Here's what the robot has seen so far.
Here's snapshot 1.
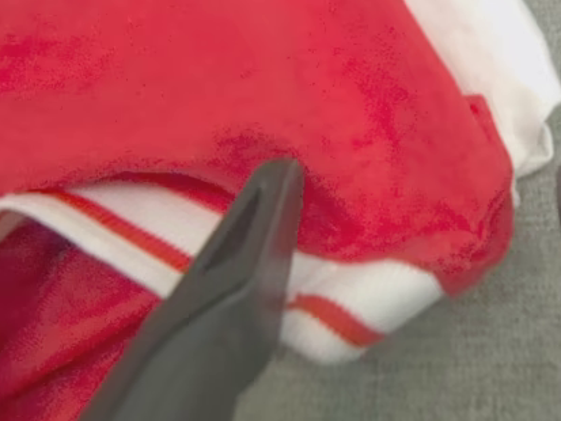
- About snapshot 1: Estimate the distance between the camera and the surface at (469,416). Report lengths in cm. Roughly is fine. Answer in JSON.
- {"result_cm": 12}
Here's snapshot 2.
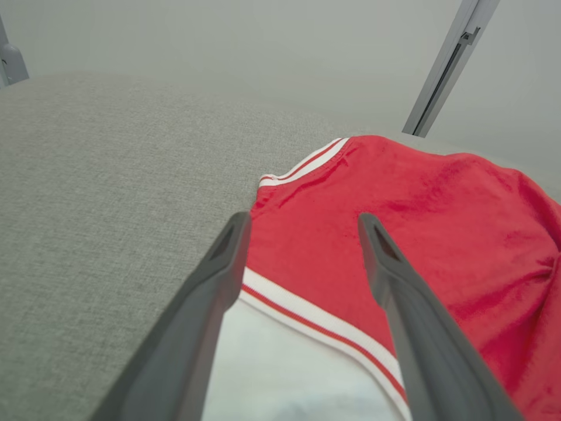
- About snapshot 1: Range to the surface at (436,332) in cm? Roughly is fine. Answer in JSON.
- {"result_cm": 12}
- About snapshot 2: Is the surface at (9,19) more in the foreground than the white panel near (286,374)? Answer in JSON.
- {"result": false}
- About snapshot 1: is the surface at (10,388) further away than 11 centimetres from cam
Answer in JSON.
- {"result": true}
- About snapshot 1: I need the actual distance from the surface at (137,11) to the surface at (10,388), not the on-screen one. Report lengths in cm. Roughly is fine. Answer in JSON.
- {"result_cm": 7}
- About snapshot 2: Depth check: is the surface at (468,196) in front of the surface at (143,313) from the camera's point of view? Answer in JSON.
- {"result": false}
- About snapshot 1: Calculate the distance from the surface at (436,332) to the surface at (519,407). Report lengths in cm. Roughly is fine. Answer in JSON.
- {"result_cm": 2}
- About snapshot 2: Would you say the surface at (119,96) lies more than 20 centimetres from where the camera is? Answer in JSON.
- {"result": true}
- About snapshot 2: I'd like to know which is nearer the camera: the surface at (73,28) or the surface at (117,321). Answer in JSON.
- {"result": "surface at (117,321)"}
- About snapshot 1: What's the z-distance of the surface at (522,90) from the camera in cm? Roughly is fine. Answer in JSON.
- {"result_cm": 13}
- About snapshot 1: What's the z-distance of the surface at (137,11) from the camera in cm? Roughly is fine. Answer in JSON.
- {"result_cm": 13}
